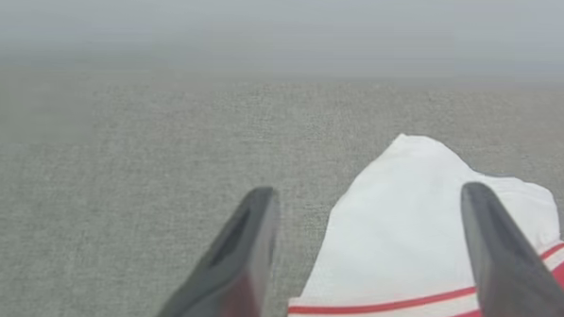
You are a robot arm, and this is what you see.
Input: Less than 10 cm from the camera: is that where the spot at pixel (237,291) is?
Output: yes
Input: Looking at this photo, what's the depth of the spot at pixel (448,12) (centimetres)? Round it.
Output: The camera is 47 cm from the spot at pixel (448,12).
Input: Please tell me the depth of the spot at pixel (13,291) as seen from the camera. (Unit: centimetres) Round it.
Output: Close to 26 cm.
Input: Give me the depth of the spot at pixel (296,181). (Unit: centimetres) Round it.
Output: The spot at pixel (296,181) sits about 30 cm away.
